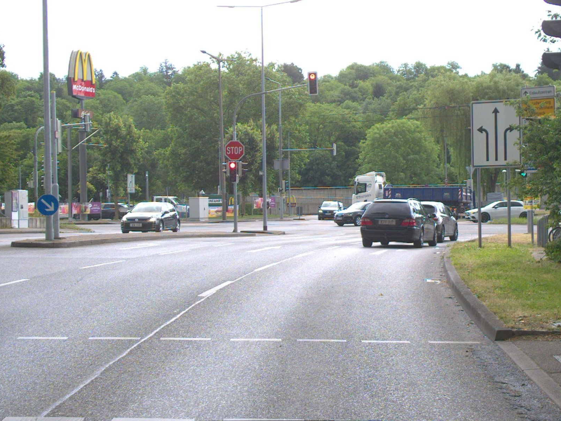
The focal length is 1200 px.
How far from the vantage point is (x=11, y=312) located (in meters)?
14.5

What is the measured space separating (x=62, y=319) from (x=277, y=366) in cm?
424

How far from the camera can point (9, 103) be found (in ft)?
197

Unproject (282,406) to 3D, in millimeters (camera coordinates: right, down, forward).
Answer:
(13, 1359, 8406)

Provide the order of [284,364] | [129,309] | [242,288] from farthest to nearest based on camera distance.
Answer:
[242,288] > [129,309] > [284,364]

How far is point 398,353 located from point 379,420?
3.26 m

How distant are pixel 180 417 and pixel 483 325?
6.52m

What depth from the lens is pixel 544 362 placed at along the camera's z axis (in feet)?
34.0

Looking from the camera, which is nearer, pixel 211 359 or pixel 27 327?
pixel 211 359

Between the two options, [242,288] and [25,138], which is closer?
[242,288]

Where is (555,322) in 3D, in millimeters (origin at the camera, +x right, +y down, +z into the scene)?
(2885, 1162, 12566)

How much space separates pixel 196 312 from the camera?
14487mm

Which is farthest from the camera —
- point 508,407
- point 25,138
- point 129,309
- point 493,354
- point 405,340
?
point 25,138

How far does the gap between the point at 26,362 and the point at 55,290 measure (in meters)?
7.26

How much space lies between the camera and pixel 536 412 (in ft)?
27.0

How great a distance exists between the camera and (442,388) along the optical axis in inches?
366

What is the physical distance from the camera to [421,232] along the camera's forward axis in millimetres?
35382

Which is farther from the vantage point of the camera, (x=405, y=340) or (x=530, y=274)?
(x=530, y=274)

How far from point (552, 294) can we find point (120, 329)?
6.23 m

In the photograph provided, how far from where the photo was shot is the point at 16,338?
1198 cm

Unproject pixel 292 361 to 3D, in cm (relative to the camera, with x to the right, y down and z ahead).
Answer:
(11, 132, 1055)

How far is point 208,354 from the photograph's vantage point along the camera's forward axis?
36.0 ft

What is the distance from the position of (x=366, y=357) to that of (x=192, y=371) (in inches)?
74.1
